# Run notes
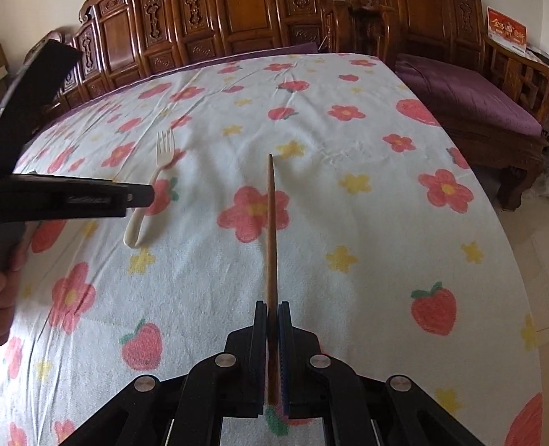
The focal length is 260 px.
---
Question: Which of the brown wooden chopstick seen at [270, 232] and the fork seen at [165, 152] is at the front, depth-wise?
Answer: brown wooden chopstick

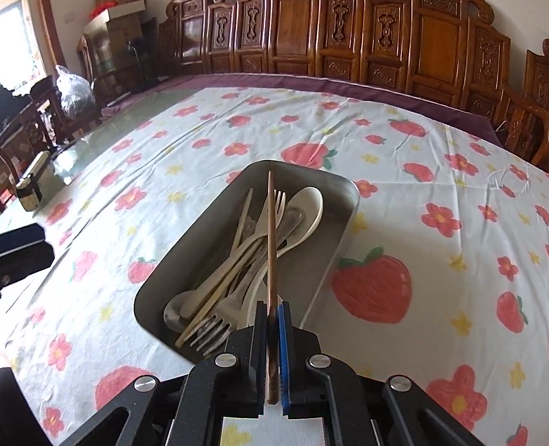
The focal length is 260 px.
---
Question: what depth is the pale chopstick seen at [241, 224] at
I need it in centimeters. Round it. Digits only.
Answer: 26

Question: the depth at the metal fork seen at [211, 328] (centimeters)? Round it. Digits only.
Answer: 19

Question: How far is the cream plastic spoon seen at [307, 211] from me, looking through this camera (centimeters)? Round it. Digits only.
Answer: 26

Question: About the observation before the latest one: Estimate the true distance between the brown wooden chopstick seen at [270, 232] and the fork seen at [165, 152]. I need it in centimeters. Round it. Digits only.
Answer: 19

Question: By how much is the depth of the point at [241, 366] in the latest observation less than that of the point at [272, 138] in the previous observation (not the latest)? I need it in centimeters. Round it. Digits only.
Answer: 19

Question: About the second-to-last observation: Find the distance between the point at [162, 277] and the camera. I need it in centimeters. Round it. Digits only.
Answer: 17

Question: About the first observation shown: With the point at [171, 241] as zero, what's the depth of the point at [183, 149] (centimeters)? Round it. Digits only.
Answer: 8

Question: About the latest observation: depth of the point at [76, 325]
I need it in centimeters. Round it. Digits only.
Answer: 20

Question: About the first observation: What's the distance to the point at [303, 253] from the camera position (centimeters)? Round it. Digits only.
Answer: 17

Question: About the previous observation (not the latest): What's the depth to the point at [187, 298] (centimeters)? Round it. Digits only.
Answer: 16

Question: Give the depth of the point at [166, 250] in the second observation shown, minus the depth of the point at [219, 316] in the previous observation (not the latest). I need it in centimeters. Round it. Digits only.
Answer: 12

